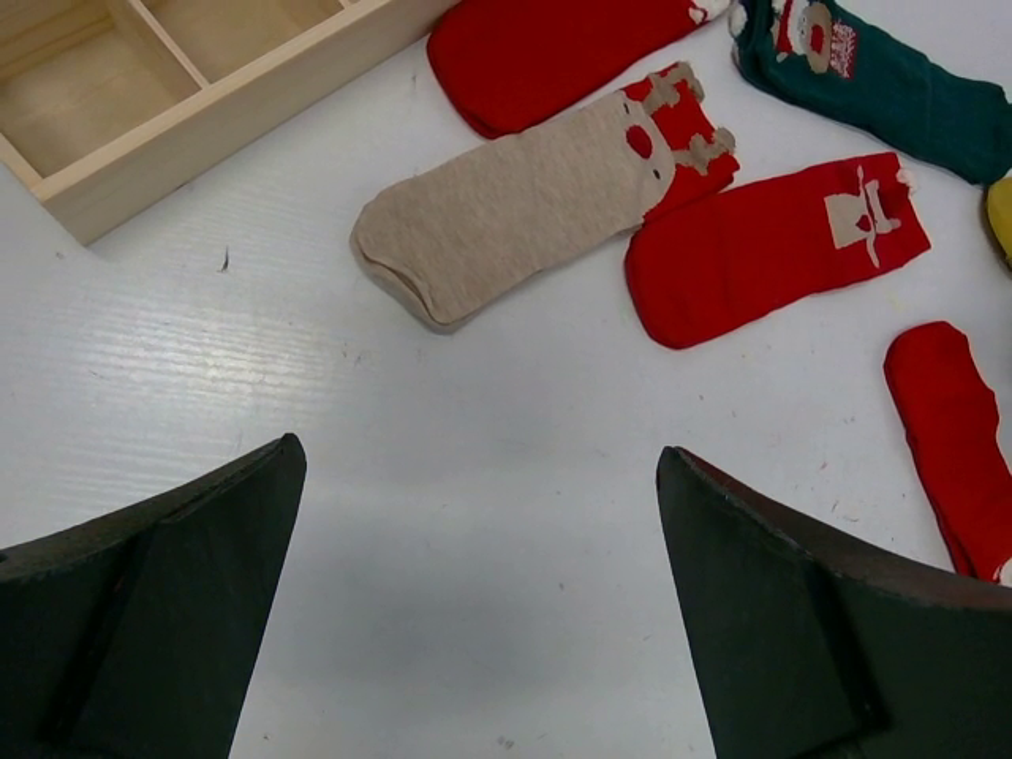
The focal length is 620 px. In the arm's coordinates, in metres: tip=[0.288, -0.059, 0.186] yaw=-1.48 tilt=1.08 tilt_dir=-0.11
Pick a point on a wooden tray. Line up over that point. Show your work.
Wooden tray: pixel (128, 95)
Where the gripper would land: (374, 470)
Gap right in the image ~ -0.126 m
Gap up in the image ~ 0.175 m
Image right, in the arm's axes = (cos(yaw), sin(yaw)) = (cos(-1.48), sin(-1.48)) = (0.091, -0.996)
Image up, in the arm's axes = (-sin(yaw), cos(yaw)) = (0.996, 0.091)
Move = gap right * image right + gap up * image up = -0.126 * (0.091, -0.996) + 0.175 * (0.996, 0.091) = (0.163, 0.141) m
Goal = tip + move = (0.288, -0.059) + (0.163, 0.141) = (0.451, 0.082) m
Distance to move = sqrt(0.163**2 + 0.141**2) = 0.216 m
Lined up before the move (within 0.02 m)? 0.216 >= 0.02, so no
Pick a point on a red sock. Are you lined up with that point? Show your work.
Red sock: pixel (946, 407)
Where the gripper would land: (374, 470)
Gap right in the image ~ 0.396 m
Gap up in the image ~ 0.050 m
Image right, in the arm's axes = (cos(yaw), sin(yaw)) = (cos(-1.48), sin(-1.48)) = (0.091, -0.996)
Image up, in the arm's axes = (-sin(yaw), cos(yaw)) = (0.996, 0.091)
Move = gap right * image right + gap up * image up = 0.396 * (0.091, -0.996) + 0.050 * (0.996, 0.091) = (0.086, -0.390) m
Goal = tip + move = (0.288, -0.059) + (0.086, -0.390) = (0.374, -0.449) m
Distance to move = sqrt(0.086**2 + (-0.390)**2) = 0.399 m
Lined up (within 0.02 m)? 0.399 >= 0.02, so no
